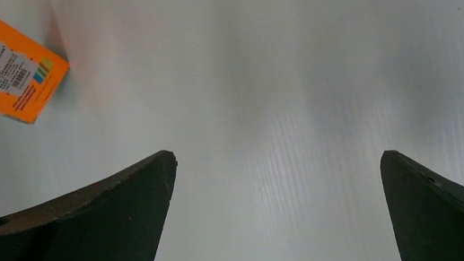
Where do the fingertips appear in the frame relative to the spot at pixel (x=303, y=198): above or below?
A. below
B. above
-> B
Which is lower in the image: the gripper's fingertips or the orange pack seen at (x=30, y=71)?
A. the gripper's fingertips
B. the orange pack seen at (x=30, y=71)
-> A
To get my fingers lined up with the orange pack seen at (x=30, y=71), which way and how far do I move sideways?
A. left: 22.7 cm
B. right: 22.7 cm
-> A
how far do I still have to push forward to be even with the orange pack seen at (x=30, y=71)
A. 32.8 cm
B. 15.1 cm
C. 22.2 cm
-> B
